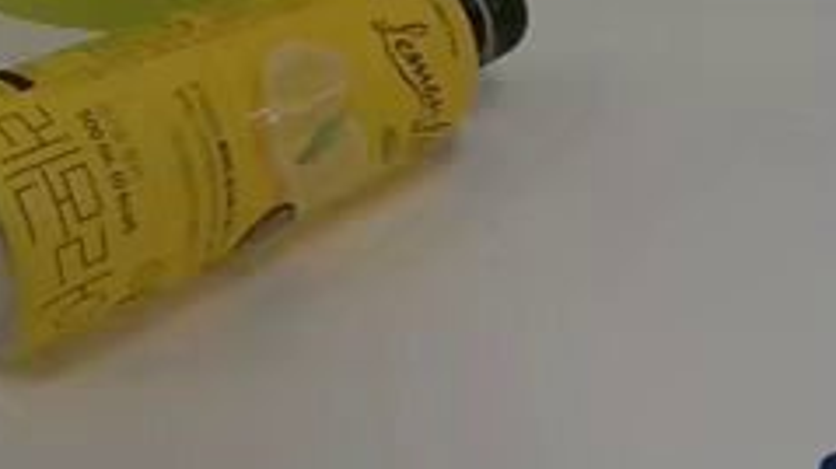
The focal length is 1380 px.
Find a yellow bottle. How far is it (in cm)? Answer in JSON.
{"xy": [29, 204], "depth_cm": 29.4}
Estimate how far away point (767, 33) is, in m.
0.519
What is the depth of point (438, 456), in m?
0.306
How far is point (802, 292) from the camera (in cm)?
37.0
